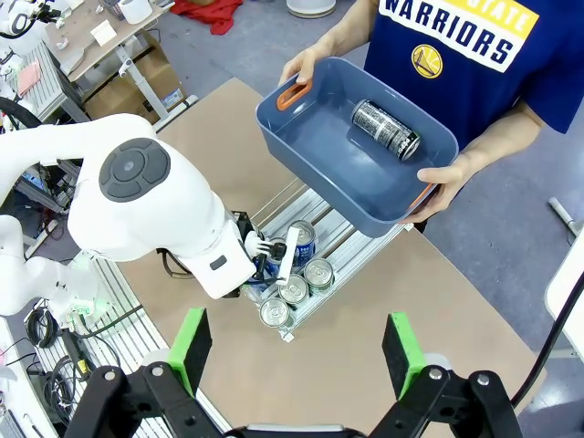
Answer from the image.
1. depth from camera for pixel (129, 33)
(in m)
1.257
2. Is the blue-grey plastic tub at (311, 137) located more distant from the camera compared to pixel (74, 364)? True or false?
false
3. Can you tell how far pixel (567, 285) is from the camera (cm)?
63.0
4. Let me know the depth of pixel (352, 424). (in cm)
58.9
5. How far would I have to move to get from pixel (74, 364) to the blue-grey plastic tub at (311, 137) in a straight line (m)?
0.915
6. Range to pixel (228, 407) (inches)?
24.7
